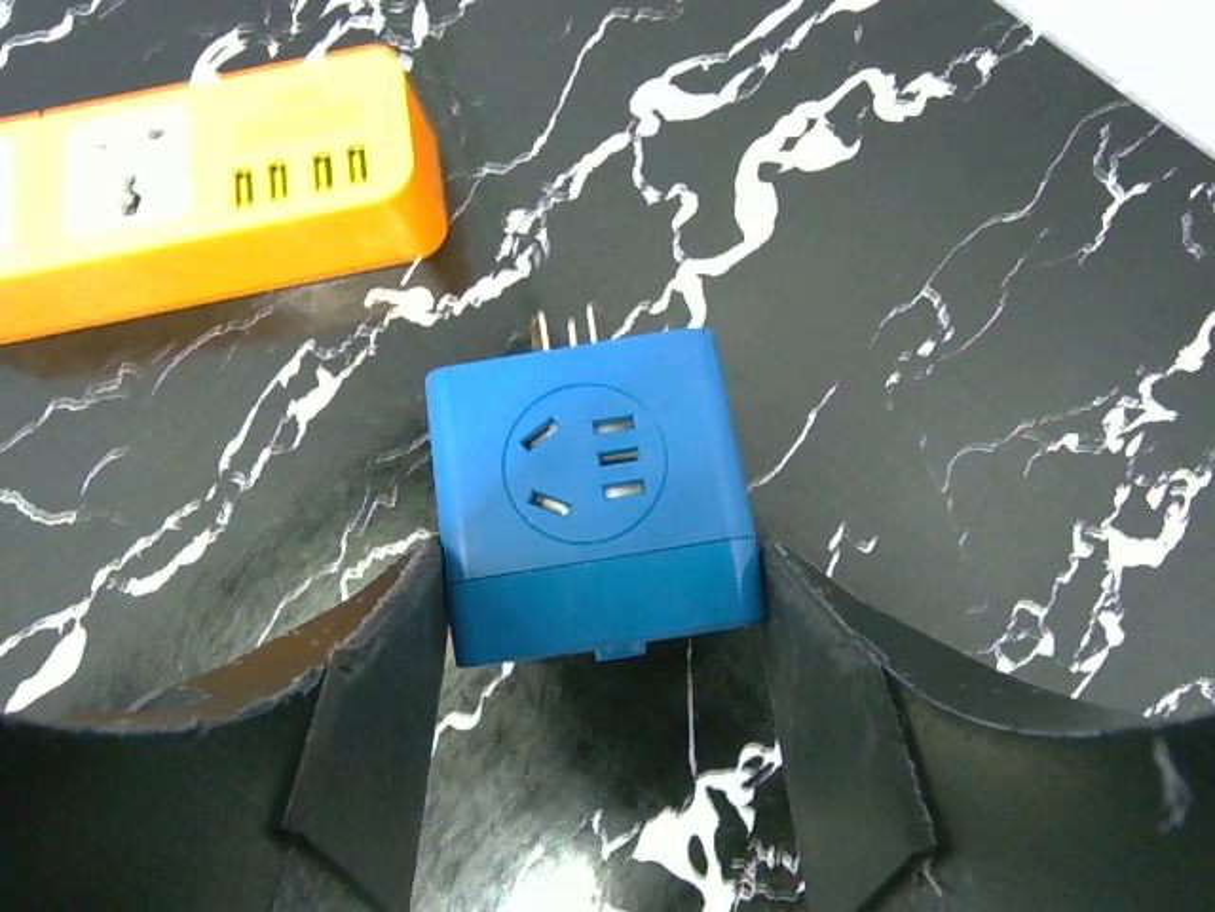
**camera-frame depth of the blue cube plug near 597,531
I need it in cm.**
Approximately 13.8 centimeters.

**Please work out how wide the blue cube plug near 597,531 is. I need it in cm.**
Approximately 5.8 centimeters.

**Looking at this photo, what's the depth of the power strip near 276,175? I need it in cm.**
Approximately 19.6 centimeters.

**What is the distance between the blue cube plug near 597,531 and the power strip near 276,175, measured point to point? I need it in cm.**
Approximately 13.7 centimeters.

